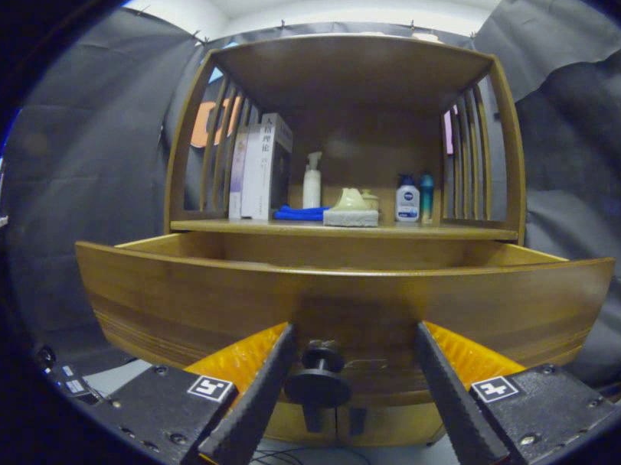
Depth-wise, point 433,59 exceeds point 365,292 by 176 mm.
Depth-wise, point 430,248 exceeds point 447,291 by 228 mm.
Depth-wise, point 416,145 exceeds point 449,309 by 461 mm.
